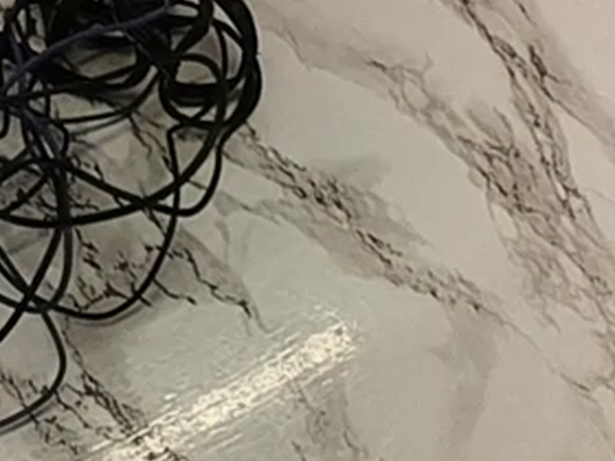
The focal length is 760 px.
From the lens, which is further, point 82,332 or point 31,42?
point 31,42

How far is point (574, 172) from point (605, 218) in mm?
20

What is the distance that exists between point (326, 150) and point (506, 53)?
0.089m

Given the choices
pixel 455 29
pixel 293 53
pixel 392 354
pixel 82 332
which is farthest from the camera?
pixel 455 29

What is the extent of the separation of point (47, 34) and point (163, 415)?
0.128m

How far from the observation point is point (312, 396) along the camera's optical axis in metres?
0.221

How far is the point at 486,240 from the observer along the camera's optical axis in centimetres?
25.3

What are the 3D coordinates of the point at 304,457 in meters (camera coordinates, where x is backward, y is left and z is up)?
(-0.214, 0.000, -0.066)

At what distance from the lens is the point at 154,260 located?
0.224 m

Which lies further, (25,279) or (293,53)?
(293,53)

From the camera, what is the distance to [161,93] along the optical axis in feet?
0.778

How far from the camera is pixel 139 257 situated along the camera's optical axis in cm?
22.3

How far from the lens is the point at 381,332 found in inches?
9.17

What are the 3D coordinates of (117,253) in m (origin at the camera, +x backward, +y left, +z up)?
(-0.222, 0.057, -0.007)

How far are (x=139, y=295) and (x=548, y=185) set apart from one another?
0.149m

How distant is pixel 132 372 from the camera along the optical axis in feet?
0.693

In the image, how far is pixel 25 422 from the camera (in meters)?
0.199

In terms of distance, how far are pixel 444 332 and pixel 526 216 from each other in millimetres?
54

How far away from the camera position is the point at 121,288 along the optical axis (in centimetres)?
21.8

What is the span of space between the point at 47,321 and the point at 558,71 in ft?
0.694

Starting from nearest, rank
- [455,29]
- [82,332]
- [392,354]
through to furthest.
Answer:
[82,332] → [392,354] → [455,29]

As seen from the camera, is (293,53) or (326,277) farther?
(293,53)

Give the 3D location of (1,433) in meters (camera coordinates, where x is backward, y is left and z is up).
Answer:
(-0.196, 0.084, -0.058)
